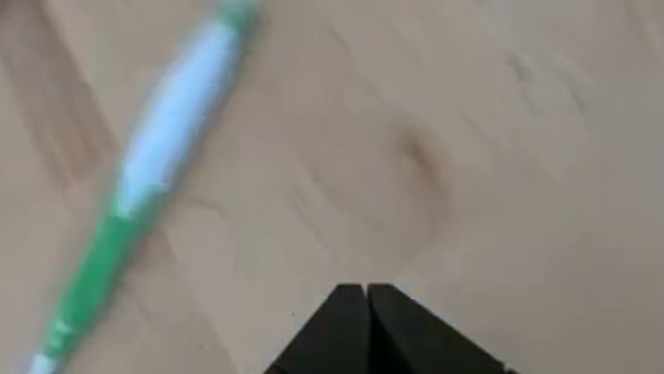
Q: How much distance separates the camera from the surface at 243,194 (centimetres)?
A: 18.4
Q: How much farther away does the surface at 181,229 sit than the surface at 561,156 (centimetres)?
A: 3.3
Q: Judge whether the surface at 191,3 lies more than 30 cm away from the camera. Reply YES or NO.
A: NO.
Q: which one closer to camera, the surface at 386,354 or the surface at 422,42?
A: surface at 386,354
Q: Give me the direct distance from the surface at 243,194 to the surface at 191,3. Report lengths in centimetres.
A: 6.0
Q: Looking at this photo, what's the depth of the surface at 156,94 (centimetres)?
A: 19.8
